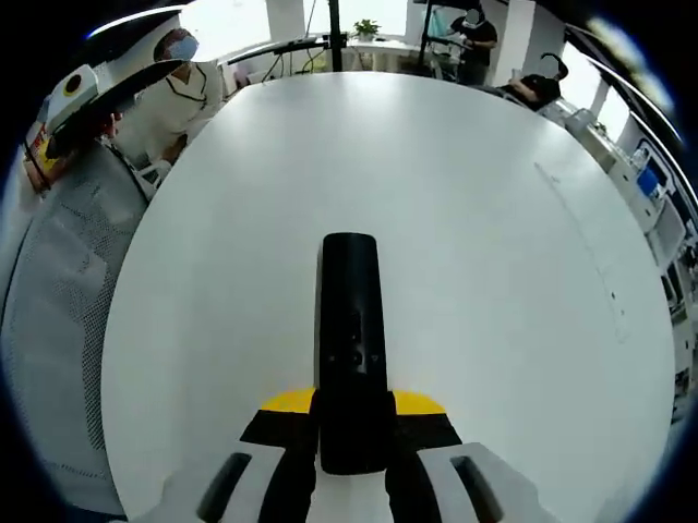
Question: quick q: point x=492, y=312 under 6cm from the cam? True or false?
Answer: false

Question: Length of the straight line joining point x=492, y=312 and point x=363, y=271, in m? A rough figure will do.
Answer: 0.10

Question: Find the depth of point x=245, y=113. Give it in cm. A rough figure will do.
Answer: 31

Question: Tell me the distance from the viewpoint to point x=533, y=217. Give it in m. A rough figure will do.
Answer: 0.19

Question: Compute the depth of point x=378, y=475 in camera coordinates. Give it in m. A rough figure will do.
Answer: 0.10

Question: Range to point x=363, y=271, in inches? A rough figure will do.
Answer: 6

